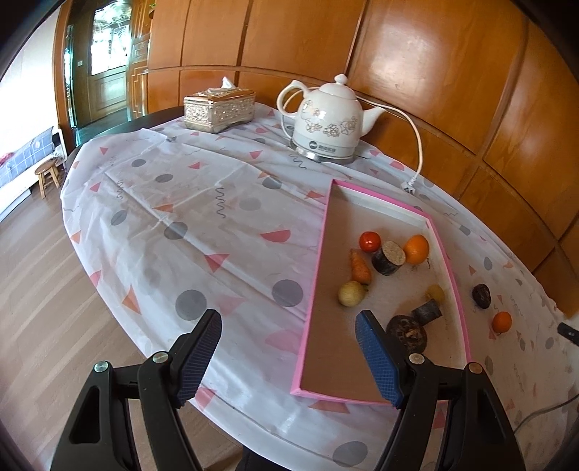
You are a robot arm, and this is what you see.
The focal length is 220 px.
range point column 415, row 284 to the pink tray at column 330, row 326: 137 millimeters.
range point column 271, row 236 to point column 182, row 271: 111 millimeters.
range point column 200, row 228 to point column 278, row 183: 151 millimeters.
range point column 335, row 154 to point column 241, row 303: 367 millimeters.
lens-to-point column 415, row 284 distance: 249 millimeters.
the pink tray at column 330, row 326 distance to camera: 195 millimeters.
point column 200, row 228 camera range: 250 millimeters.
